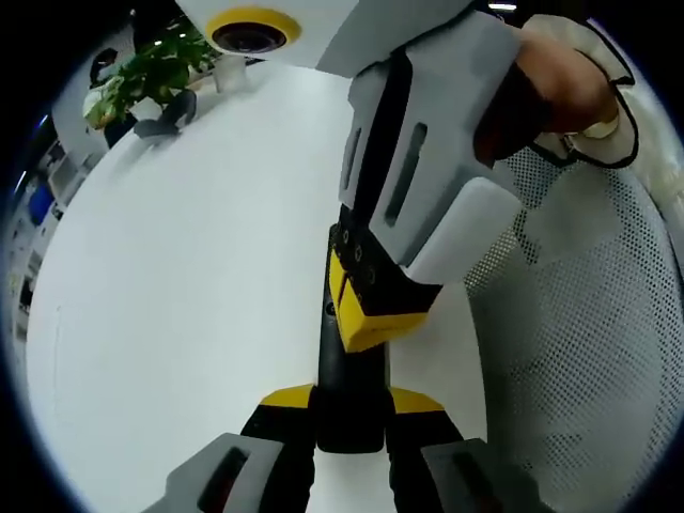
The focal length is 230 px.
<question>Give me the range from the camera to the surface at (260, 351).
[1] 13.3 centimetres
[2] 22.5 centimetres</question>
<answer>[1] 13.3 centimetres</answer>
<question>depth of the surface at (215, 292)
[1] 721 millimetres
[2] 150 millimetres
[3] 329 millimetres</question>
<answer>[2] 150 millimetres</answer>
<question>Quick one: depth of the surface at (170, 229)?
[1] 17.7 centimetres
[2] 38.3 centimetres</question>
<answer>[1] 17.7 centimetres</answer>
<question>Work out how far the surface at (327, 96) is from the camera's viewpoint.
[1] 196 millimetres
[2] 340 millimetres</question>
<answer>[2] 340 millimetres</answer>
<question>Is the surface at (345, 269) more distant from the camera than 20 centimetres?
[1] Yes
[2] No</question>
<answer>[2] No</answer>
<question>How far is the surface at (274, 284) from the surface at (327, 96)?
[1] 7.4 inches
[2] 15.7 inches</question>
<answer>[2] 15.7 inches</answer>
